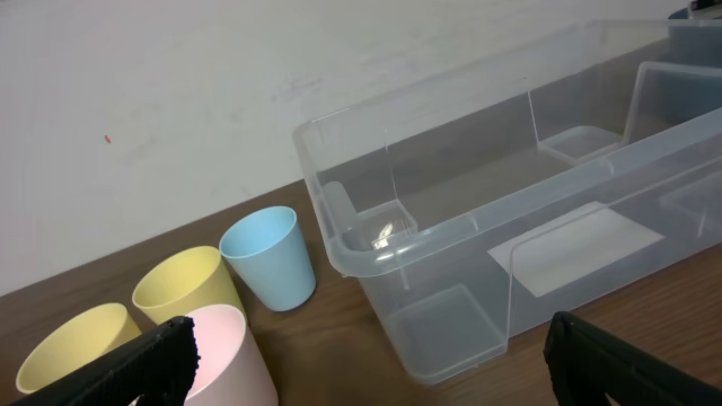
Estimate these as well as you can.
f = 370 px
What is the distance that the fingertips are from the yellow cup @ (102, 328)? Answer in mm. Around 314 millimeters, I'd say.
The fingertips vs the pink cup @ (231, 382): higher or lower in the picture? The fingertips are higher in the picture.
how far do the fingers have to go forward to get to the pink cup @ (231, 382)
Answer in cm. Approx. 7.7 centimeters.
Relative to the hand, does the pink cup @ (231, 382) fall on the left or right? I'd say left.
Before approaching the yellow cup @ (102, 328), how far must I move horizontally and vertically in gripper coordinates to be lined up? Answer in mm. Move 221 millimeters left and 158 millimeters down.
